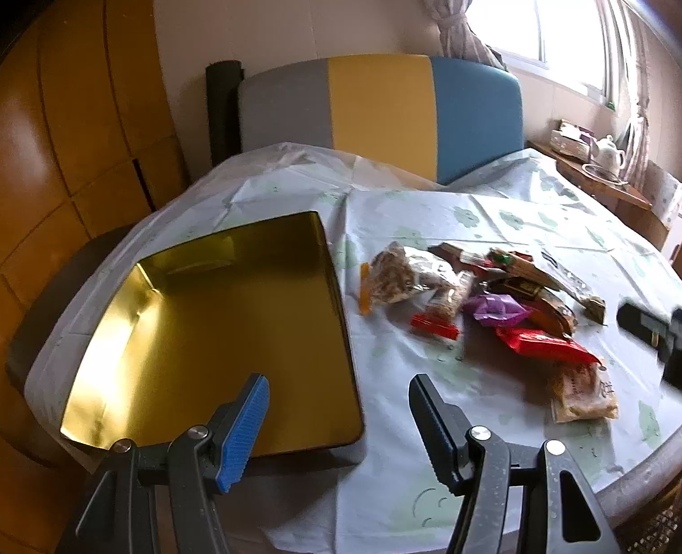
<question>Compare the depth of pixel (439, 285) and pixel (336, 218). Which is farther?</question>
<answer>Pixel (336, 218).</answer>
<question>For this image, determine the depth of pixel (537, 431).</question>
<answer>Around 6 in.</answer>
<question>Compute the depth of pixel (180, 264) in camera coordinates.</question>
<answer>Around 14 in.</answer>
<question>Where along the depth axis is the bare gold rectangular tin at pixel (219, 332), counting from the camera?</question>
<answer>Around 10 in.</answer>
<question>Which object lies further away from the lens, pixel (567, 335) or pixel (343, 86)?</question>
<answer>Pixel (343, 86).</answer>
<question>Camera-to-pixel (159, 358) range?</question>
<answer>Around 10 in.</answer>
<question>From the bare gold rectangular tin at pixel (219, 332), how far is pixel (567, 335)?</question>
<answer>Around 14 in.</answer>
